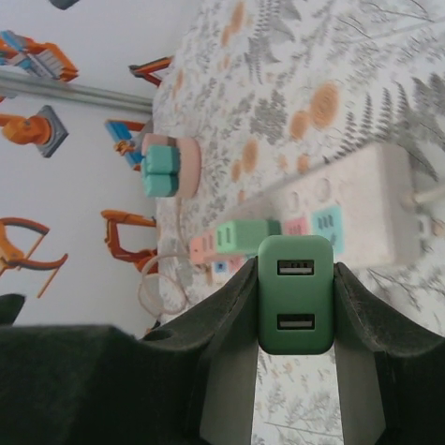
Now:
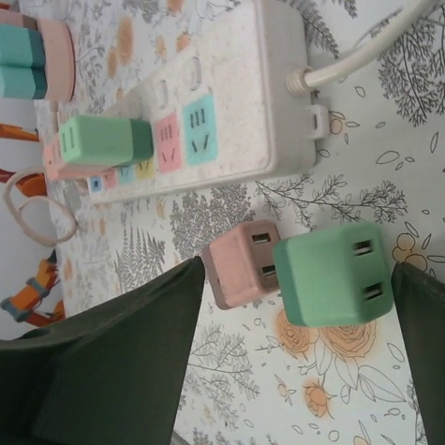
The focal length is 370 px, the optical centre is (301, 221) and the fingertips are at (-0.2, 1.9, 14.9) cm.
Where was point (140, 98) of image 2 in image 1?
[271, 204]
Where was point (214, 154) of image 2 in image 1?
[340, 249]
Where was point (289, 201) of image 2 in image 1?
[397, 286]
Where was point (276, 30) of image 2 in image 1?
[392, 165]
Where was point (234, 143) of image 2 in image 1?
[359, 243]
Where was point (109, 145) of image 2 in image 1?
[253, 240]
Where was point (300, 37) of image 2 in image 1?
[407, 167]
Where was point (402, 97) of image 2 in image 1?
out of view
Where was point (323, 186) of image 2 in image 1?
[428, 275]
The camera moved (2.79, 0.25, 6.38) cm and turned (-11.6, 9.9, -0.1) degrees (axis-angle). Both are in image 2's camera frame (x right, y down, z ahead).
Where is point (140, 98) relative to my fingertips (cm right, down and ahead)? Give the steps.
In image 1: (271, 204)
Lens distortion: small
With the camera's turn undone = (271, 204) rotated by (11.6, -9.9, 0.1) degrees = (203, 125)
Disparity in x = 203 - 140 = 63 px
Pixels from centre = 203 - 301 = -98 px
Depth = (focal length × move right - pixels from centre × move ahead) / disparity = (370 × 2.79 - (-98) × 6.38) / 63 = (1032.3 - (-625.24)) / 63 = 1657.54 / 63 = 26.3 cm
Right of the camera ≈ -11.6 cm
Down from the camera ≈ -8.8 cm
Offset = (right, down, depth) - fingertips = (-11.6, -8.8, 26.3) - (-0.2, 1.9, 14.9) = (-11.4, -10.7, 11.4) cm
Between the fingers? no
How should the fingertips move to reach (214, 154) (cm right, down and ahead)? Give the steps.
In image 1: (340, 249)
Lens distortion: small
With the camera's turn undone = (340, 249) rotated by (11.6, -9.9, 0.1) degrees = (276, 174)
Disparity in x = 276 - 214 = 62 px
Pixels from centre = 276 - 301 = -25 px
Depth = (focal length × move right - pixels from centre × move ahead) / disparity = (370 × 2.79 - (-25) × 6.38) / 62 = (1032.3 - (-159.5)) / 62 = 1191.8 / 62 = 19.2 cm
Right of the camera = (x - centre x) × depth / focal length = (214 - 301) × 19.2 / 370 = -4.5 cm
Down from the camera = (y - centre y) × depth / focal length = (154 - 221) × 19.2 / 370 = -3.5 cm
Offset = (right, down, depth) - fingertips = (-4.5, -3.5, 19.2) - (-0.2, 1.9, 14.9) = (-4.3, -5.4, 4.3) cm
Between the fingers? no
